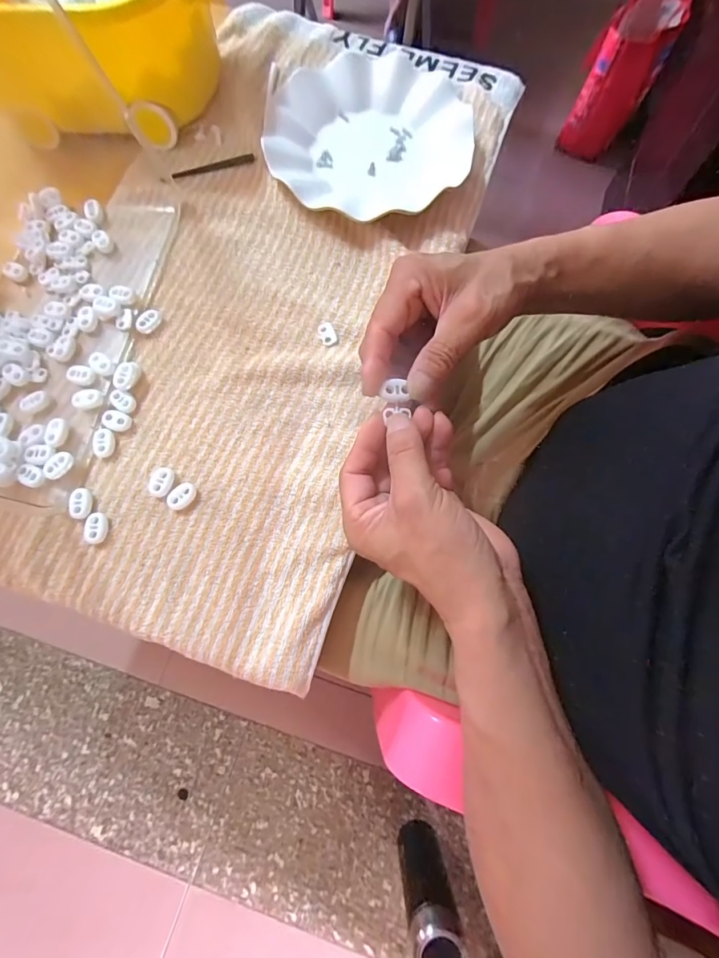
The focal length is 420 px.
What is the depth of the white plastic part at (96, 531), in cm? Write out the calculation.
Edge pixels: (96, 511), (96, 545)
Real span: about 2.5 cm
Span in the image = 545 - 511 = 34 px
Distance from the camera = focal length * real span / span in the image = 420 * 2.5 / 34 = 30.9 cm
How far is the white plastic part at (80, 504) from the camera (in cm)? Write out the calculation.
Edge pixels: (80, 487), (80, 520)
Real span: about 2.5 cm
Span in the image = 520 - 487 = 33 px
Distance from the camera = focal length * real span / span in the image = 420 * 2.5 / 33 = 31.8 cm
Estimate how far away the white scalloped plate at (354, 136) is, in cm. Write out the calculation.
Edge pixels: (261, 136), (474, 136)
Real span: about 19.4 cm
Span in the image = 474 - 261 = 213 px
Distance from the camera = focal length * real span / span in the image = 420 * 19.4 / 213 = 38.3 cm
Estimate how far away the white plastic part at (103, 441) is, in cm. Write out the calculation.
Edge pixels: (103, 427), (103, 459)
Real span: about 2.4 cm
Span in the image = 459 - 427 = 32 px
Distance from the camera = focal length * real span / span in the image = 420 * 2.4 / 32 = 31.5 cm
